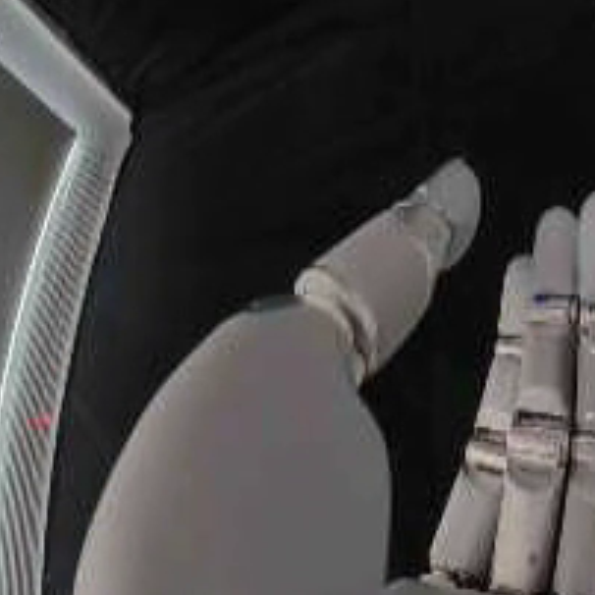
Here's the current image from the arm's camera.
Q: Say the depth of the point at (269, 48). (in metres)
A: 1.34 metres.
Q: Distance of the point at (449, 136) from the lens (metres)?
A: 0.78 metres.
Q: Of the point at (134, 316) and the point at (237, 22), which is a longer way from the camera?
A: The point at (237, 22).
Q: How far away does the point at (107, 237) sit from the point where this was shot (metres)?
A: 1.62 metres.
